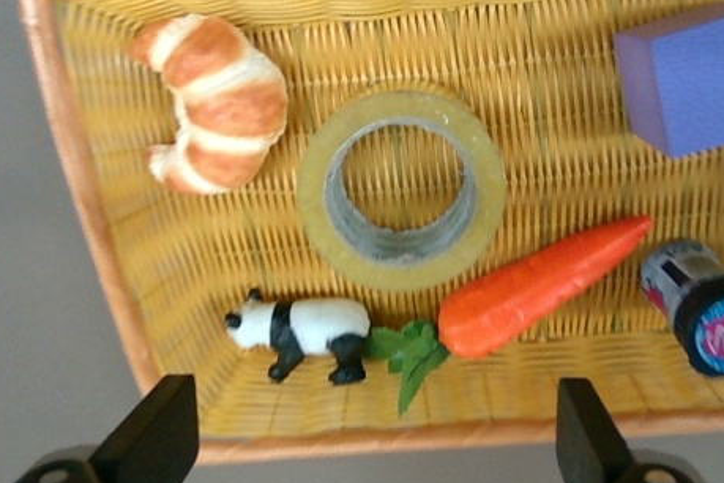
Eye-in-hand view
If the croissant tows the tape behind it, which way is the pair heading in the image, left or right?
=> left
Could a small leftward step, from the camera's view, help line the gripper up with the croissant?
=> yes
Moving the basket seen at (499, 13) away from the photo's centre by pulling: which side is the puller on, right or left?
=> right
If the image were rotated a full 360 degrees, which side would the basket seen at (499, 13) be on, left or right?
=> right
